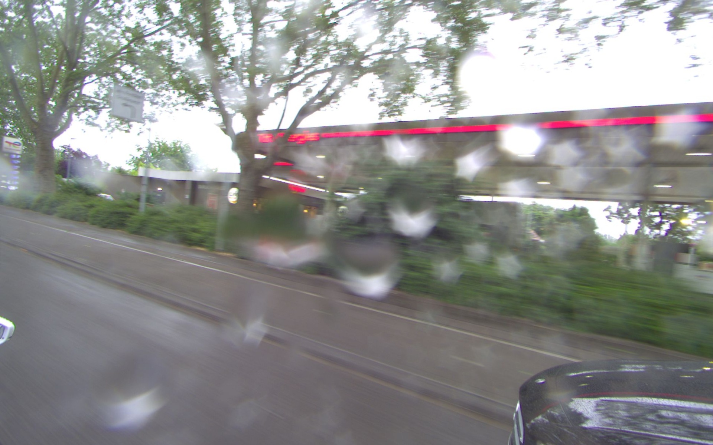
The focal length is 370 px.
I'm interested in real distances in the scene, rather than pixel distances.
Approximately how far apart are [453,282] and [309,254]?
3909 millimetres

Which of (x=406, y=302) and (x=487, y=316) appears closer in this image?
(x=487, y=316)

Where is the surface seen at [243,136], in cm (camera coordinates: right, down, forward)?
(-535, -431, 1703)

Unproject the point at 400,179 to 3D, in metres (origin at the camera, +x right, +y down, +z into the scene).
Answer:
(1.03, -1.23, 8.81)

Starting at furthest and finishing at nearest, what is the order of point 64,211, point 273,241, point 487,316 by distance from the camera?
point 64,211 → point 273,241 → point 487,316

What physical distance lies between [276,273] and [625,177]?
1765 centimetres

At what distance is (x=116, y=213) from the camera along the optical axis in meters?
15.2

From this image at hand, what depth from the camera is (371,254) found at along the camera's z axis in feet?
29.9

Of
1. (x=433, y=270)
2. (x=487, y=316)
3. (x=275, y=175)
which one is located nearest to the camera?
(x=487, y=316)

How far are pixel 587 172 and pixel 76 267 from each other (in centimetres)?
1971

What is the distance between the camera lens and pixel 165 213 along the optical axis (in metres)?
14.6

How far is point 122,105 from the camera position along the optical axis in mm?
14276

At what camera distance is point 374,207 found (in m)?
8.43

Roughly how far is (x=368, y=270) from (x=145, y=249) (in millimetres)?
6738

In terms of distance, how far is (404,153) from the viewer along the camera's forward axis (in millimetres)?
9422

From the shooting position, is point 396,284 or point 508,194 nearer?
point 396,284

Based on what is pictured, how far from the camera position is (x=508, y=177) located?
21.3 meters

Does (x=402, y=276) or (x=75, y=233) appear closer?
(x=402, y=276)

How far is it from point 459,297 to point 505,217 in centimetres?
1288

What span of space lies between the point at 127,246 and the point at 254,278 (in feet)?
18.1

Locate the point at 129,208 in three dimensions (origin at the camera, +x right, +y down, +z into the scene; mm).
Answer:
(-10328, -1048, 16567)

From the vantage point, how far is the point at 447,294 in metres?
7.80

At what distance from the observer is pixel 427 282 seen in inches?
322
